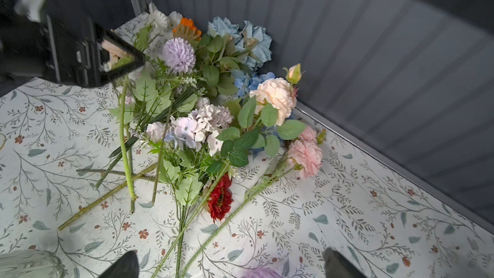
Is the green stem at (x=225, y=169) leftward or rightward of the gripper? Easy: left.
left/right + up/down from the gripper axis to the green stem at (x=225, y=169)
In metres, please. It's 0.011 metres left and 0.103 metres down.
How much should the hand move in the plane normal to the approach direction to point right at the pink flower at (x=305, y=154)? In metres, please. Shift 0.145 metres right and 0.104 metres down.
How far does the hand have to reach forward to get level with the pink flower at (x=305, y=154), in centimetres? Around 28.6 centimetres to go.
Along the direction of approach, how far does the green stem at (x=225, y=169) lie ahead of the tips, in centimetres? Something like 23.5 centimetres.
